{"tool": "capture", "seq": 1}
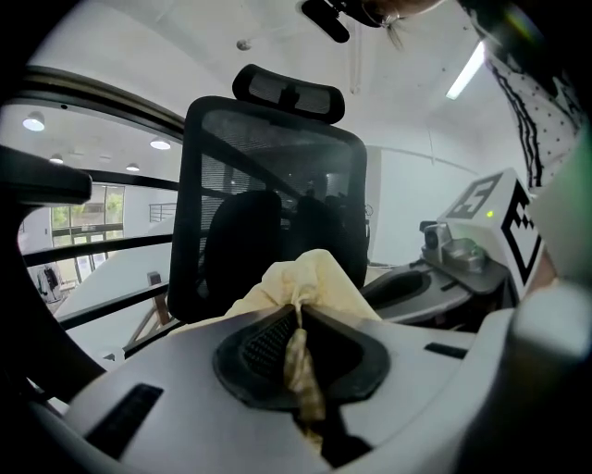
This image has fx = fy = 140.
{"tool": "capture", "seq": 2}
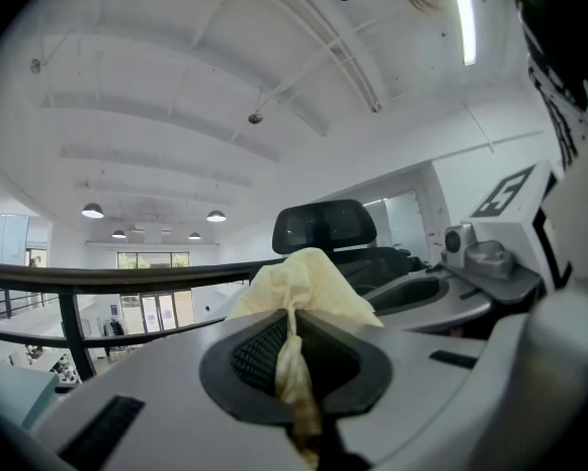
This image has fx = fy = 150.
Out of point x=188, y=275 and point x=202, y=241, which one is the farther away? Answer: Point x=202, y=241
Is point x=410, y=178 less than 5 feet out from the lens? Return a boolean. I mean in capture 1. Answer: False
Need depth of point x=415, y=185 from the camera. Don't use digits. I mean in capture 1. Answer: Six feet
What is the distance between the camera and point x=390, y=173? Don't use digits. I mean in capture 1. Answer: Seven feet
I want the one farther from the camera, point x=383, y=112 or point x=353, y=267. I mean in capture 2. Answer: Point x=383, y=112
